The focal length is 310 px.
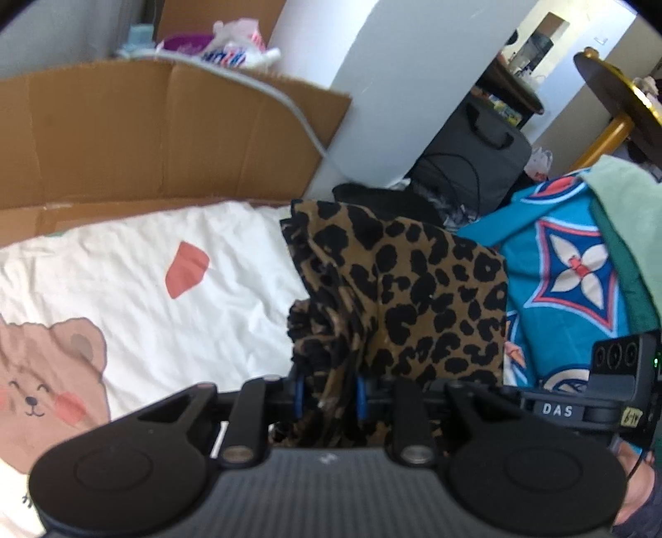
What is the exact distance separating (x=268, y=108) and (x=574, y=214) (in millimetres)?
510

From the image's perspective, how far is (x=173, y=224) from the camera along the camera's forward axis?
370mm

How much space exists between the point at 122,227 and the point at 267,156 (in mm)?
219

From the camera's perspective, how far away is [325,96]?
310 millimetres

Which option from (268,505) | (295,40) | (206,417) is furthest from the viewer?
(295,40)

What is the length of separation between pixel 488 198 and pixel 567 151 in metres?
1.409

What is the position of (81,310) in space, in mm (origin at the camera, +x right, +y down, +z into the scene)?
(-276, 23, 257)

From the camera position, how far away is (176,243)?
358 mm

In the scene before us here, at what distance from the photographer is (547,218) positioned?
439 millimetres

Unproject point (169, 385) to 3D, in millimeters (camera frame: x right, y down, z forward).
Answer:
(-159, 96, 265)

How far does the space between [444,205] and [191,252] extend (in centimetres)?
62.8

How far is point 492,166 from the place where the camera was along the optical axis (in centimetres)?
68.0

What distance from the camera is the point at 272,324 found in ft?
1.158

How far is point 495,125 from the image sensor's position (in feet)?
2.018

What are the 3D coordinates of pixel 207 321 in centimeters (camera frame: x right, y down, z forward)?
(-13.7, 3.6, 32.2)

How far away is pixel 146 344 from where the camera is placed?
0.277 m

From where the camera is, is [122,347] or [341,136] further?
[341,136]

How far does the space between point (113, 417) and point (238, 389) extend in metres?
0.136

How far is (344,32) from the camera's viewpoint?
13.07 inches

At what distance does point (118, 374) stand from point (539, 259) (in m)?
0.630

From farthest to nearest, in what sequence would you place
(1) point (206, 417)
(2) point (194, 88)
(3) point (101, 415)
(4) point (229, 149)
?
(4) point (229, 149) > (2) point (194, 88) > (3) point (101, 415) > (1) point (206, 417)

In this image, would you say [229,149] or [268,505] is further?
[229,149]
